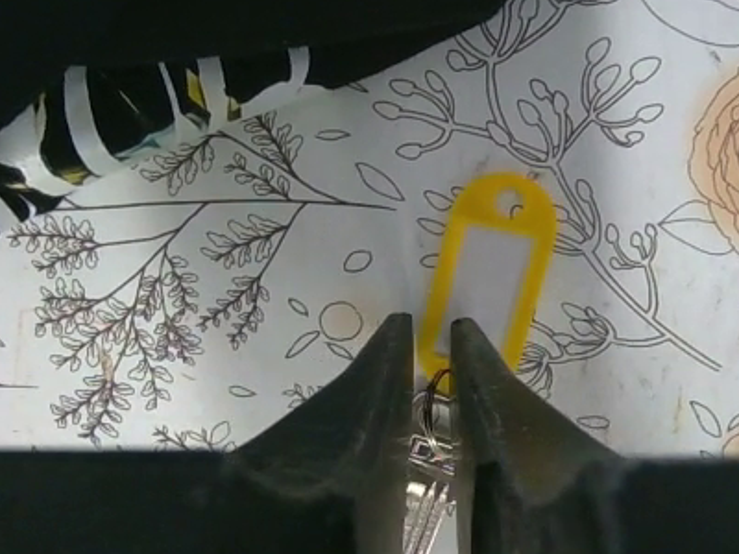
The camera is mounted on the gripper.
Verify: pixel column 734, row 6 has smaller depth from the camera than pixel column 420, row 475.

Yes

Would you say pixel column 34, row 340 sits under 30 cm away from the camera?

Yes

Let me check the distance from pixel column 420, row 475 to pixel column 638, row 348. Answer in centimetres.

roughly 6 cm

